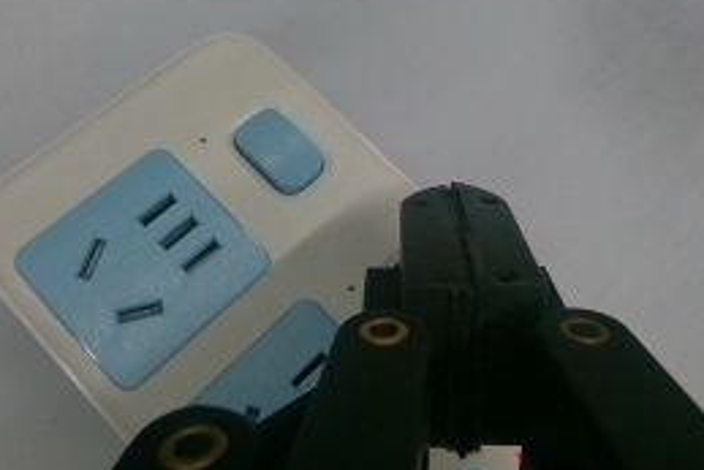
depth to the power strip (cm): 11.0
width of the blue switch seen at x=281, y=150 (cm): 1.2
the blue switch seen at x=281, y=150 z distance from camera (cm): 11.8
